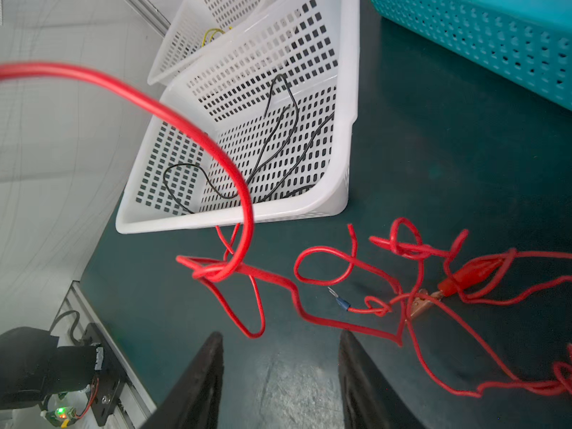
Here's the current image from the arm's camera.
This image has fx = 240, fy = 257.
Is the gripper to the left of the blue basket at (543, 42) in the image? True or false?
true
What advance is still needed to bring the fingertips level with the blue basket at (543, 42)?
13.6 centimetres
